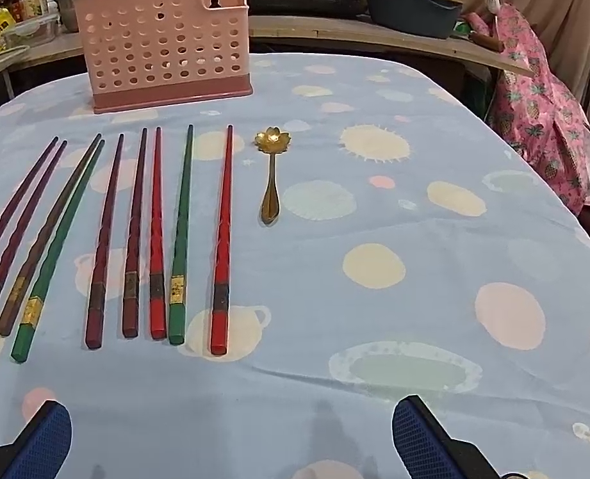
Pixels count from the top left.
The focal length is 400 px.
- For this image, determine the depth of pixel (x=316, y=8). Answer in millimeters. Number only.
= 814
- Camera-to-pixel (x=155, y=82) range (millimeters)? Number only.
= 397
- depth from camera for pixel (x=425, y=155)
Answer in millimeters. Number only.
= 330
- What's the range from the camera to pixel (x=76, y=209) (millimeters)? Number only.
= 251
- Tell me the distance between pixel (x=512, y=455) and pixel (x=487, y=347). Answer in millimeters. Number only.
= 57
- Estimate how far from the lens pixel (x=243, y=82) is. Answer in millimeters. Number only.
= 426
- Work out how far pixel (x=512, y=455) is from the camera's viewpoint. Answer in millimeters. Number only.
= 133
